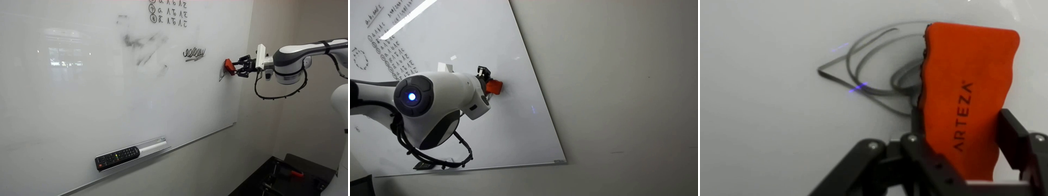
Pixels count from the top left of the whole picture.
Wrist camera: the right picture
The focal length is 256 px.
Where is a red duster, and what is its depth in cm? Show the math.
Position in the image: (965, 63)
Edges: (920, 97), (1002, 106)
Size in the image = √((1002 − 920)² + (106 − 97)²) = 82 px
Real size ≈ 5.1 cm
Depth = focal length × real size / size in the image = 256 × 5.1 / 82 = 15.9 cm
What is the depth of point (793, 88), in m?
0.217
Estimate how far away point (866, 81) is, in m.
0.210
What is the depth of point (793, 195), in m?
0.239
